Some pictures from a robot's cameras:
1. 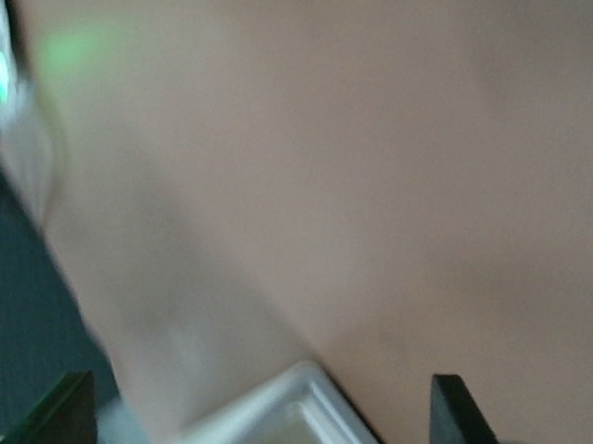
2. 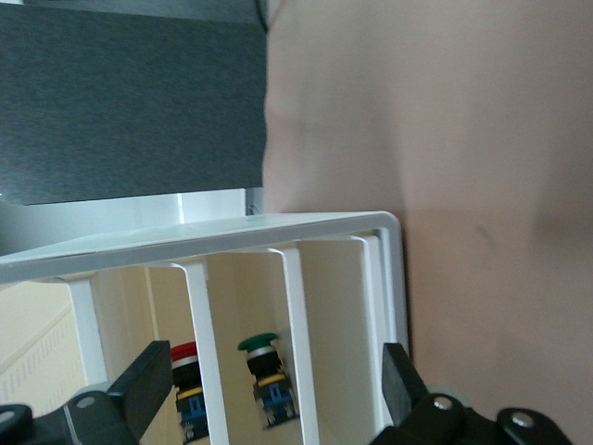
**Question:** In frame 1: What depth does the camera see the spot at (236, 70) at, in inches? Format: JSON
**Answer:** {"estimate_in": 13.1}

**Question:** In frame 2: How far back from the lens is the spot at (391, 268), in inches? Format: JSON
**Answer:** {"estimate_in": 10.9}

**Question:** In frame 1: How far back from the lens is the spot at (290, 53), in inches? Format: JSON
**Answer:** {"estimate_in": 11.8}

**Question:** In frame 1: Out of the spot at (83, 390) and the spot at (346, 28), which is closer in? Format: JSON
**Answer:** {"estimate": "spot at (83, 390)"}

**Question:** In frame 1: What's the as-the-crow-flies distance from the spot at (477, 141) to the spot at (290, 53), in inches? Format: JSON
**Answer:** {"estimate_in": 4.4}

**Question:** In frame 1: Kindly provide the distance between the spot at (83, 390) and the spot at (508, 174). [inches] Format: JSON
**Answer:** {"estimate_in": 7.5}

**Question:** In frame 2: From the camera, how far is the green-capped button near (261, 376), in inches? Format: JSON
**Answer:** {"estimate_in": 12.5}

